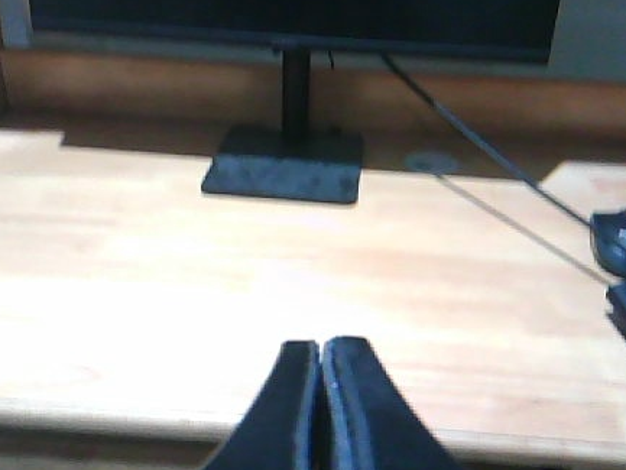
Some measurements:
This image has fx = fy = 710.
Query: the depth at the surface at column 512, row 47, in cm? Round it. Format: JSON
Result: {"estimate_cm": 72}
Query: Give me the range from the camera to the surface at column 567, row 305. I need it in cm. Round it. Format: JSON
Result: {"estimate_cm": 64}
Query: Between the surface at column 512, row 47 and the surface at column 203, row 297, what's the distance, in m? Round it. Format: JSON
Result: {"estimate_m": 0.40}
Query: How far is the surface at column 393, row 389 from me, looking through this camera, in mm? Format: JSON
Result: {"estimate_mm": 96}
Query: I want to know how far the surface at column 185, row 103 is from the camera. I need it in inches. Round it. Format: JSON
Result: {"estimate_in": 37}
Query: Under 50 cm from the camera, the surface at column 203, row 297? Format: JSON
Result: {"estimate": false}
